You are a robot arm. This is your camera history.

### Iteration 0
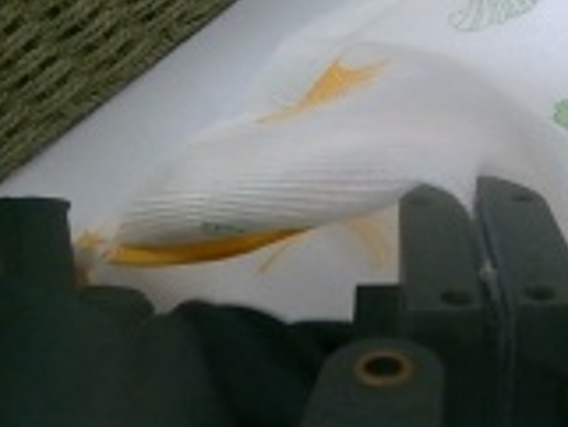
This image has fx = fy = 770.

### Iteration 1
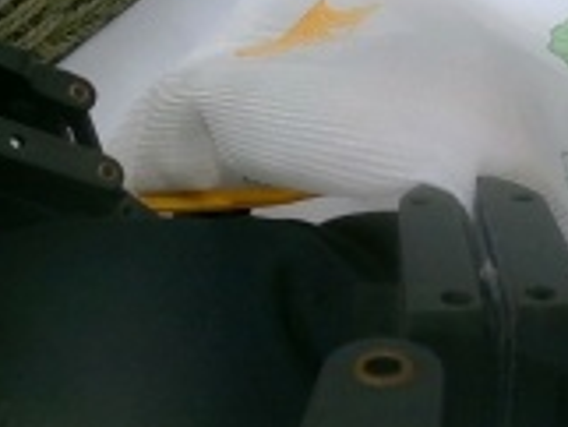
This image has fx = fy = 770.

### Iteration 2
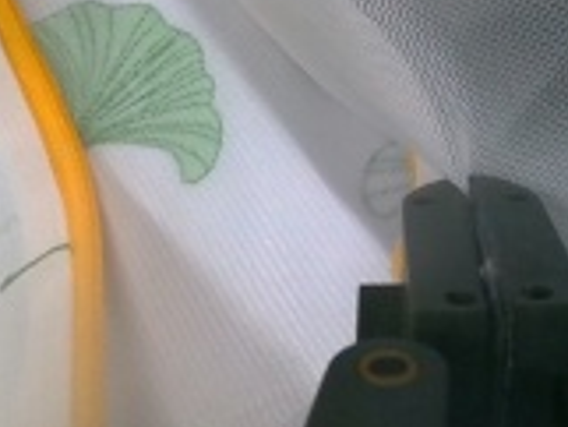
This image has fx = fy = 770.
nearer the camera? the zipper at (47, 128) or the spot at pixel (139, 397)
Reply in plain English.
The spot at pixel (139, 397) is the nearer one.
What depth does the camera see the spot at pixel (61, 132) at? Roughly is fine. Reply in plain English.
About 15 centimeters from the camera.
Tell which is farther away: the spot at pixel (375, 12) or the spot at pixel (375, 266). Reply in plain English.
That's the spot at pixel (375, 266).
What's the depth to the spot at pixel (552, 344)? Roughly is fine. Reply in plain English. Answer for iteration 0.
About 8 centimeters from the camera.
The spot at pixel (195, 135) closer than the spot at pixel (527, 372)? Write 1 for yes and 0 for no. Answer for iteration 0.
0
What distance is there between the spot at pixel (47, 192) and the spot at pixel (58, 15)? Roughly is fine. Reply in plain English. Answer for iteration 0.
The distance is about 7 centimeters.
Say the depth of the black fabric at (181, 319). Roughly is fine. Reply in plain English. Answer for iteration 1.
Estimated at 16 centimeters.
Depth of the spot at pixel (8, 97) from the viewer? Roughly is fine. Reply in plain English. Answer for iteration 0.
It's 33 centimeters away.
